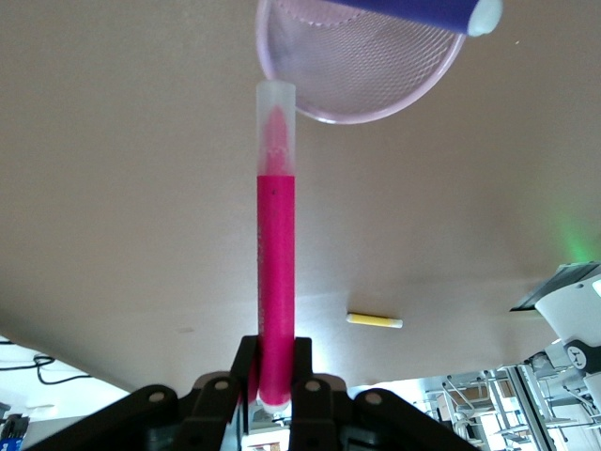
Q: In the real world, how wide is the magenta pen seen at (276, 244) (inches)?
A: 0.6 in.
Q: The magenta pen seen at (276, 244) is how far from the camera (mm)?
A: 138 mm.
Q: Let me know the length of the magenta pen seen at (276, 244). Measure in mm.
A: 126 mm.
